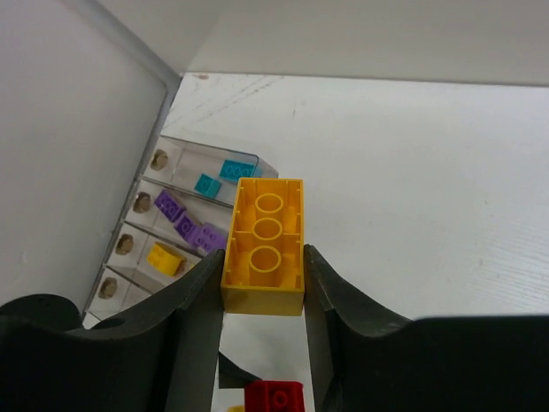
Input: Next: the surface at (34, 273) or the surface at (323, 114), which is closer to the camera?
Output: surface at (323, 114)
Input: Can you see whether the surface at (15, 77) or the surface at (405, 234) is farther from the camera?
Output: surface at (15, 77)
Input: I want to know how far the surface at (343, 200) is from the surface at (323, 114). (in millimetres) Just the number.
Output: 141
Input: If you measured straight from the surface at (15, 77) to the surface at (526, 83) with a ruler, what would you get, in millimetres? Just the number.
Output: 729
